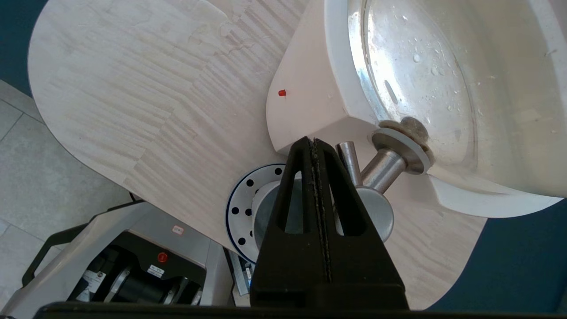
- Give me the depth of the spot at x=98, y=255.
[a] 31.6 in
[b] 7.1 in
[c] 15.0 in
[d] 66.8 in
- a
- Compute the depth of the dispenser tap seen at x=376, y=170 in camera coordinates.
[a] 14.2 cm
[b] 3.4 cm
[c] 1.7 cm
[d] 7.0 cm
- a
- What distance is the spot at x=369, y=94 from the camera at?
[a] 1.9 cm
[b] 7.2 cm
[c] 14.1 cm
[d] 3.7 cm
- c
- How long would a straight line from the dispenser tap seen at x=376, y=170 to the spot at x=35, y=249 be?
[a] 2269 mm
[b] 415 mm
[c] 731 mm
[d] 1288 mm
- d
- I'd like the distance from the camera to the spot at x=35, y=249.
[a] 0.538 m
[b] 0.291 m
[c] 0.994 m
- c
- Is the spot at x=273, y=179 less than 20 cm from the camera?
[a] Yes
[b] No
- b
